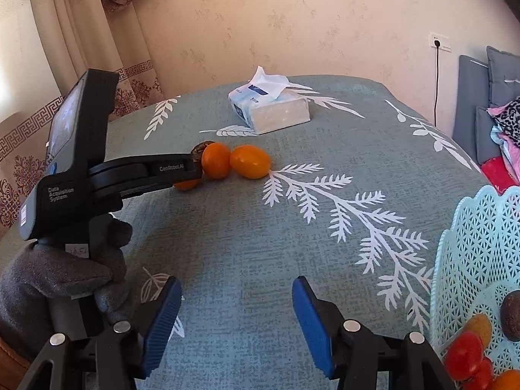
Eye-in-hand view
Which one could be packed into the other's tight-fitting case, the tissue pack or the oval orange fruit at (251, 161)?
the oval orange fruit
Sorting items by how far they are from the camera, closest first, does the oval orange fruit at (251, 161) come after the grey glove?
yes
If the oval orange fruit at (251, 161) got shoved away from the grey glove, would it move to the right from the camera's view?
yes
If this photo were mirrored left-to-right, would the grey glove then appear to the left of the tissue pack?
no
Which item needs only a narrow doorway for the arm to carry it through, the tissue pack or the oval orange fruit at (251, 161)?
the oval orange fruit
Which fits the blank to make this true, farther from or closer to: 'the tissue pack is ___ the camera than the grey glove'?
farther from
